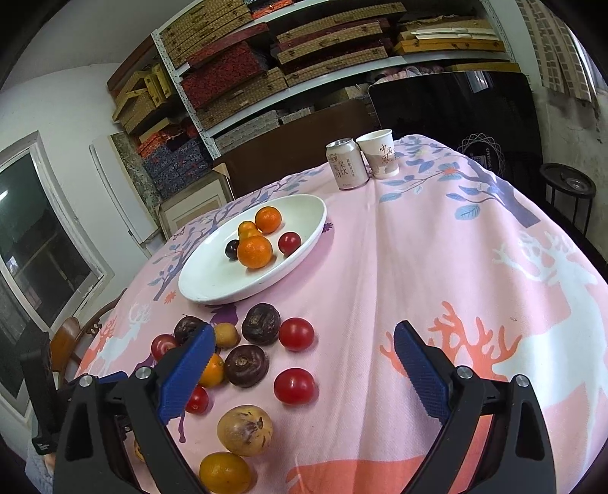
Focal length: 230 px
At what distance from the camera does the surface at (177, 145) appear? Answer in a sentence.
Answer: The range from the camera to the surface at (177, 145) is 1.318 m.
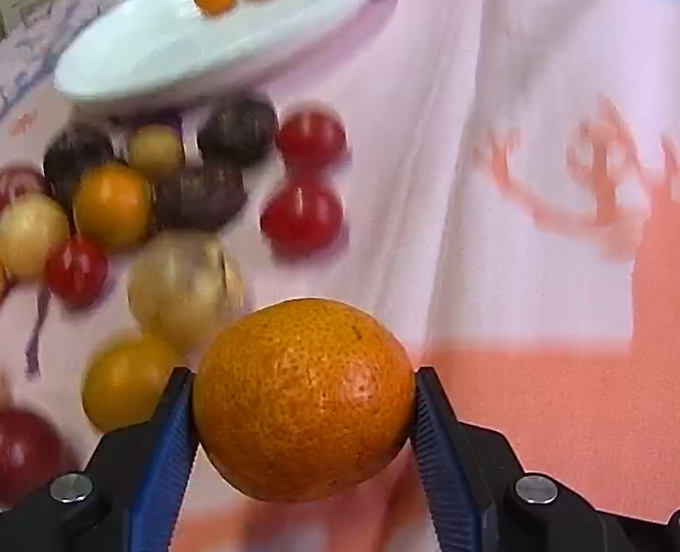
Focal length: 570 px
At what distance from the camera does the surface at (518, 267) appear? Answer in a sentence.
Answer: The range from the camera to the surface at (518, 267) is 0.177 m.
